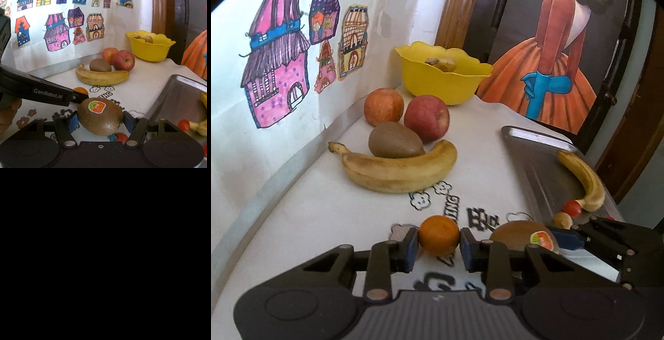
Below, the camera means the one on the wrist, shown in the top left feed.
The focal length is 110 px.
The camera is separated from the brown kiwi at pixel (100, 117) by 11 cm.
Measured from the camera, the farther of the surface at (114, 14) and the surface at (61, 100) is the surface at (114, 14).
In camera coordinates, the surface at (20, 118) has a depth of 16 cm.
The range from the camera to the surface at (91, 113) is 11 cm.
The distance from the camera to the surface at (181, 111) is 18 cm.
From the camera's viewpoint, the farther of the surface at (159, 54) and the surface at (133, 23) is the surface at (133, 23).
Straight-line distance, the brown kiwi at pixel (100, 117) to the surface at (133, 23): 52 cm.
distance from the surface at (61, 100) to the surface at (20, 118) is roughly 14 cm
